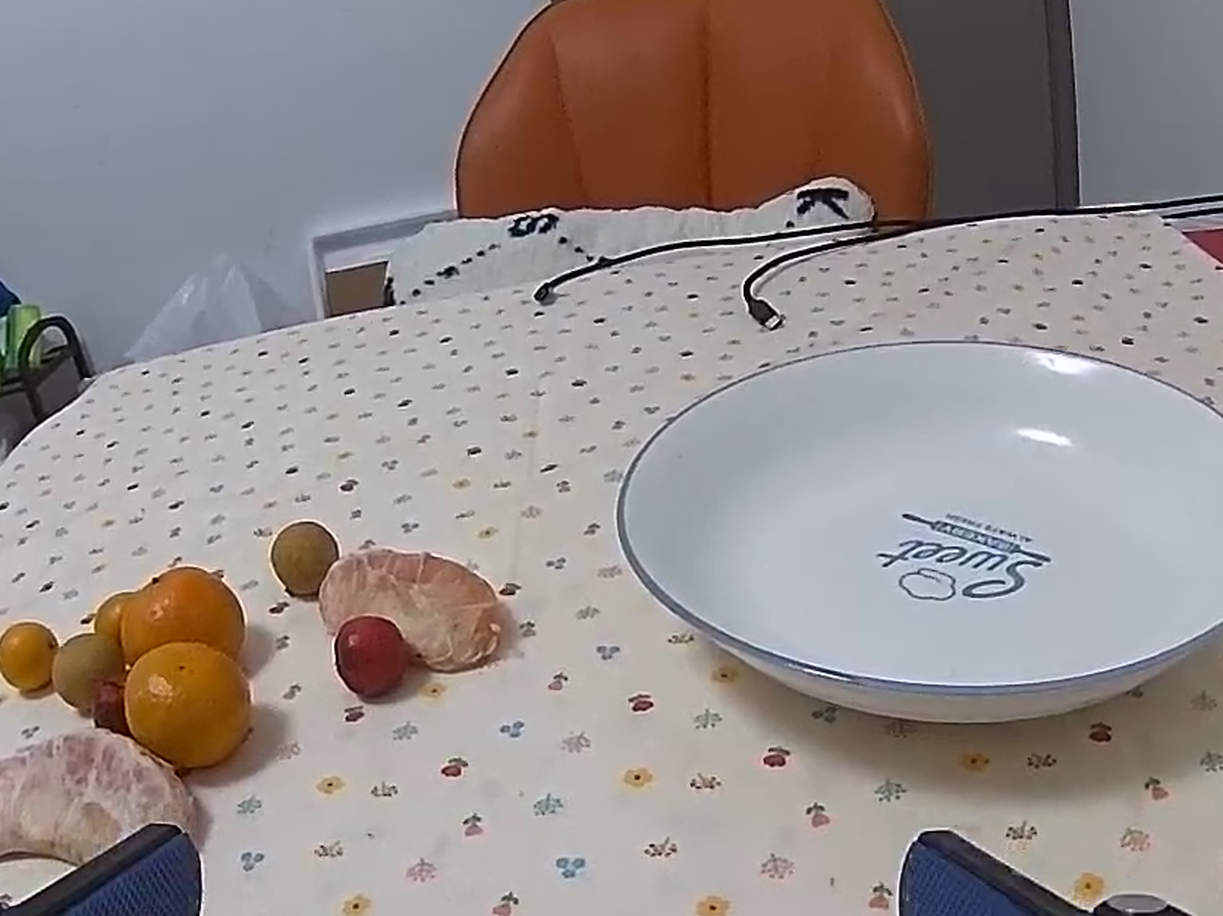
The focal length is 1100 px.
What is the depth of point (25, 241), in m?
1.84
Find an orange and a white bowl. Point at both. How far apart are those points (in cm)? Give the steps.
Orange: pixel (184, 693), depth ≈ 30.9 cm
White bowl: pixel (917, 528), depth ≈ 35.0 cm
Offset in the image plane ≈ 23.5 cm
Depth offset = 35.0 − 30.9 = 4.1 cm
Distance = √(offset in the image plane² + depth offset²) = √(23.5² + 4.1²) = 23.9 cm
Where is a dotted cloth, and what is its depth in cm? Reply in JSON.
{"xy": [582, 885], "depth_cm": 25.8}
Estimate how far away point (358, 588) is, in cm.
36.5
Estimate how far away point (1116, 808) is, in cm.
24.0
